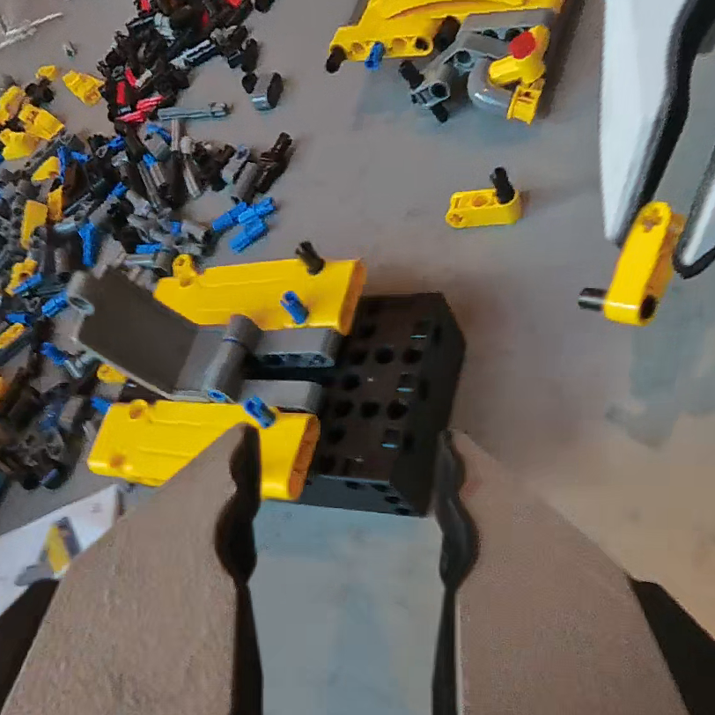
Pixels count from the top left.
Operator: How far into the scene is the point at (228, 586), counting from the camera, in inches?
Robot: 3.5 in
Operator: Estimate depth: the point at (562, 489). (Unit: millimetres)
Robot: 178 mm
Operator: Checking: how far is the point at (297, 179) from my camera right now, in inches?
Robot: 11.5 in
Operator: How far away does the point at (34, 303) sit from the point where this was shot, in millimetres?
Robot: 324 mm
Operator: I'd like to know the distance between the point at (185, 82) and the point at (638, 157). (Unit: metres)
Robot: 0.268 m
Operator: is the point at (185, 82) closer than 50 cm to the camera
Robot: Yes
